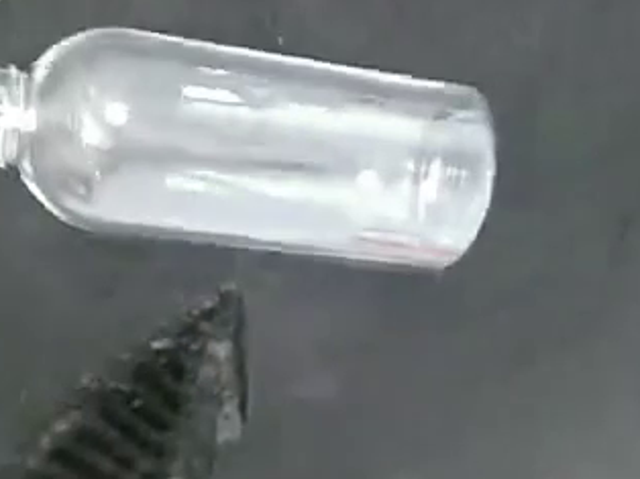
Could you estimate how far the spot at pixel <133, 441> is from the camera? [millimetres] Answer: 103 mm
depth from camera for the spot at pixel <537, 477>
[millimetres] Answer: 297 mm
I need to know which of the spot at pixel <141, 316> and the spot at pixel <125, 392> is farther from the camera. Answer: The spot at pixel <141, 316>
